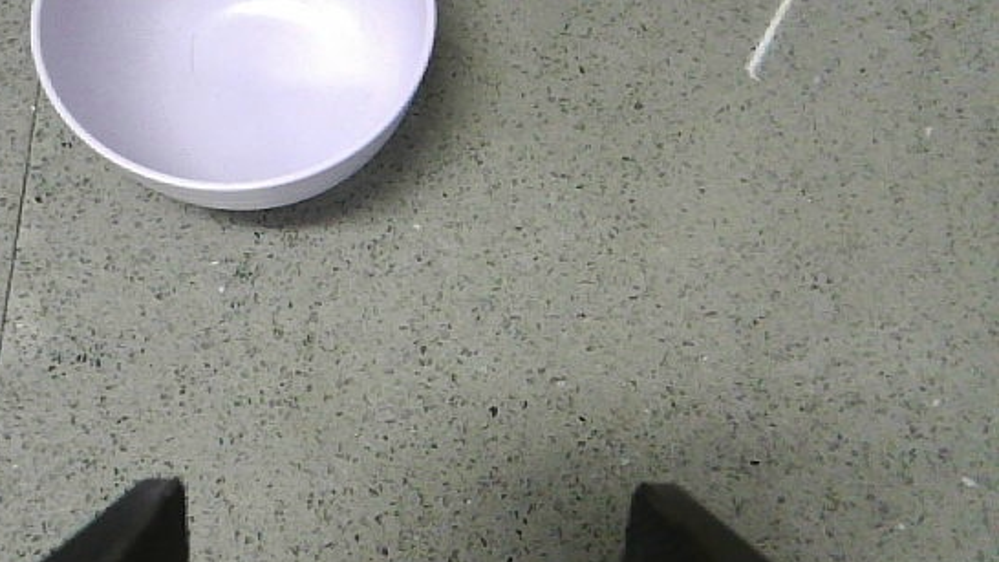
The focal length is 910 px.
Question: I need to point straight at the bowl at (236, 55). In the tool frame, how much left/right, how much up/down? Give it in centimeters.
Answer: 6.4 centimeters left and 4.1 centimeters up.

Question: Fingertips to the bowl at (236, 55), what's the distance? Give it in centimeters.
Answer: Approx. 27.3 centimeters.

